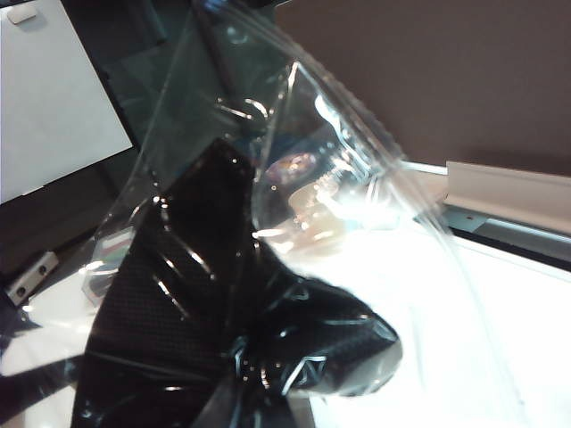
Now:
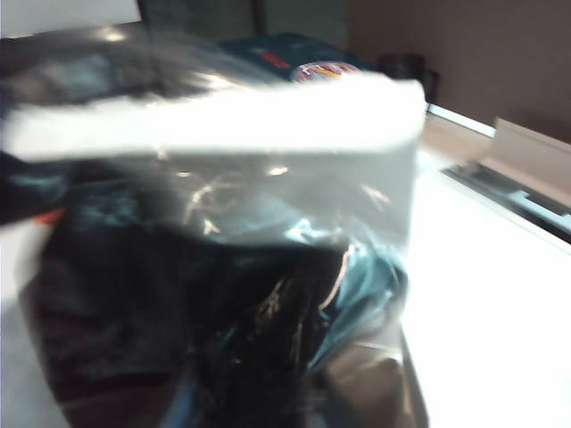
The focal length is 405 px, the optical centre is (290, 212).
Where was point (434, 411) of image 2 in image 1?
out of view
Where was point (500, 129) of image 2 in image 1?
[452, 170]
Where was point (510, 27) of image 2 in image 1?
[429, 85]
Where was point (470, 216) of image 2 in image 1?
[445, 256]
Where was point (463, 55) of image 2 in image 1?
[401, 115]
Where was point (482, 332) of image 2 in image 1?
[472, 367]
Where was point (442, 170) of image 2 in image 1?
[415, 219]
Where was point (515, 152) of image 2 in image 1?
[471, 185]
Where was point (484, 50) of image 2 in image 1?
[416, 108]
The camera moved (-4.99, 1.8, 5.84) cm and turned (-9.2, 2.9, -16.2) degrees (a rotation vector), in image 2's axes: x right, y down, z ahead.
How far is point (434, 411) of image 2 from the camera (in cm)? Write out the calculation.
Same point in image 1: out of view, so can't triangulate
Estimated depth ≈ 28.6 cm
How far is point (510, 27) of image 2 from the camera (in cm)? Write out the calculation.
Same point in image 1: (429, 85)
Lens distortion: small
Corrected for the turn = (429, 85) rotated by (9.2, -2.9, 16.2) degrees = (454, 57)
Parallax in x = 454 - 510 = -56 px
Pixels from centre = 454 - 290 = 164 px
Depth = (focal length * move right - pixels from centre * move ahead) / parallax = (405 * (-4.99) - 164 * 5.84) / (-56) = (-2020.95 - 957.76) / (-56) = -2978.71 / (-56) = 53.2 cm
